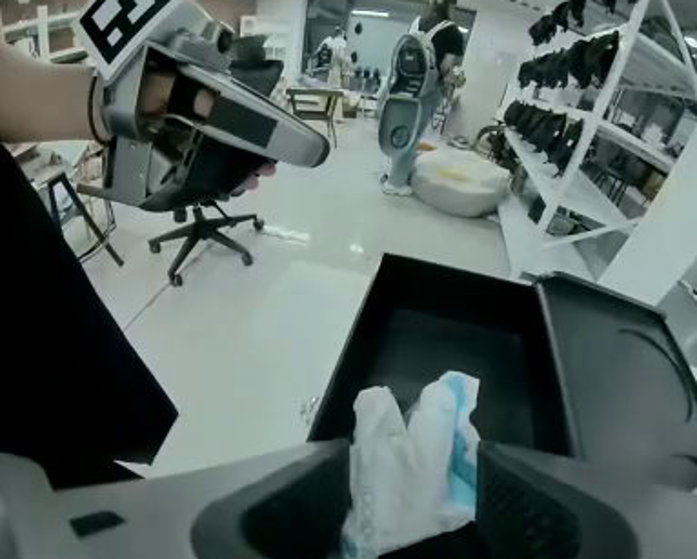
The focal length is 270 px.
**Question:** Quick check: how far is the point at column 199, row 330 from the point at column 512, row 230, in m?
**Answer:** It's about 2.0 m.

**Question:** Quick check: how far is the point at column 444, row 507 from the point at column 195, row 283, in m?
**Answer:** It's about 1.5 m.

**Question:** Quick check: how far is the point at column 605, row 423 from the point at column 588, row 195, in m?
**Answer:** It's about 1.8 m.

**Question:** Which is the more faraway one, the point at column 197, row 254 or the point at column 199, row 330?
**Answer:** The farther one is the point at column 197, row 254.

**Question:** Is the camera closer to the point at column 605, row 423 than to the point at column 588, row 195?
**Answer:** yes

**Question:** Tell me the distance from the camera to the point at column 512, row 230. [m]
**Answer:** The depth is 1.8 m.

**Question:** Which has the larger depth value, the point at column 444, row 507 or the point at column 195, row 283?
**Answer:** The point at column 195, row 283 is further.

